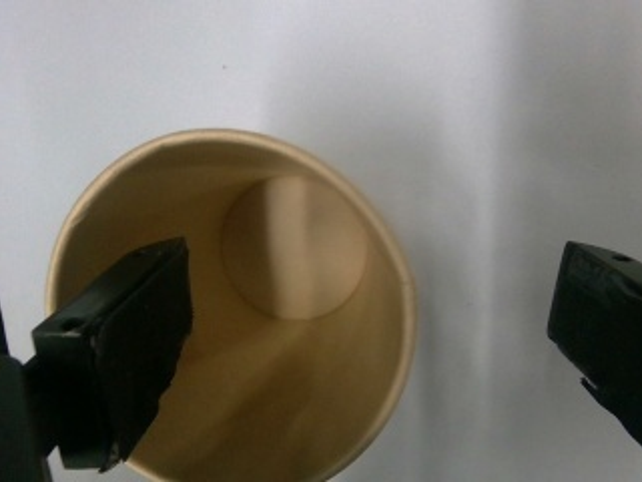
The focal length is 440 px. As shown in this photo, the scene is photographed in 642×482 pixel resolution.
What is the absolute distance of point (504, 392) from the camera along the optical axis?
0.536 feet

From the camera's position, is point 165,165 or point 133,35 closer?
point 165,165

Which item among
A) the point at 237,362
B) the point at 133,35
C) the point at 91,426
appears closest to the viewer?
the point at 91,426

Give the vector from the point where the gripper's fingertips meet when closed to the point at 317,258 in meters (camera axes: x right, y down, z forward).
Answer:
(-0.011, 0.000, 0.049)

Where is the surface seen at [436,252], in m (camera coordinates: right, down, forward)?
(0.042, 0.004, 0.157)

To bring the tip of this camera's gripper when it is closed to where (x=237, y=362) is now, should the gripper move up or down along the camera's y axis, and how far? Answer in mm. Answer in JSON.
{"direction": "down", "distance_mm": 31}

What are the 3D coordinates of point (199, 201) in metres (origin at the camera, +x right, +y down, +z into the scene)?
(-0.035, -0.011, 0.128)

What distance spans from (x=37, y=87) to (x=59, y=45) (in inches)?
0.71

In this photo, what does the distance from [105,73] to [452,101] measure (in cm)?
12.5

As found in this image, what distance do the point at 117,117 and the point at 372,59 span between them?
96 millimetres

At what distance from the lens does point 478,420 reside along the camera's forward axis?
16.7 centimetres

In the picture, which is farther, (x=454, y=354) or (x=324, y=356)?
(x=454, y=354)

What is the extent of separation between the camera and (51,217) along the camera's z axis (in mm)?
173

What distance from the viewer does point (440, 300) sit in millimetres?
160

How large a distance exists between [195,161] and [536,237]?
0.387ft

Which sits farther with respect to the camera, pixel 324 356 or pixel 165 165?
pixel 324 356

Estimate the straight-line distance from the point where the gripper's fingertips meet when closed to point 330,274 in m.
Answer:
0.051

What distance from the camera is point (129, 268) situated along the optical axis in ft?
0.263

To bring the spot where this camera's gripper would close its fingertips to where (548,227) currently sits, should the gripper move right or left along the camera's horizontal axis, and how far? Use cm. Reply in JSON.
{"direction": "right", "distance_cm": 6.9}

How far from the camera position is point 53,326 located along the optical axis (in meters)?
0.062

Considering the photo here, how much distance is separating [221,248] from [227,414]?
68 millimetres

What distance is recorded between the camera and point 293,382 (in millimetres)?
126

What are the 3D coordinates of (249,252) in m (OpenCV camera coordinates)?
(-0.027, 0.004, 0.164)

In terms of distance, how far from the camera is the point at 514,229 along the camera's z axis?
15.2 centimetres

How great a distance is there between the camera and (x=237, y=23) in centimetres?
15.1

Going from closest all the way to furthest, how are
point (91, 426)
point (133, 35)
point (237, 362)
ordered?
point (91, 426), point (237, 362), point (133, 35)

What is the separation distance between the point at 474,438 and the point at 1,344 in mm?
201
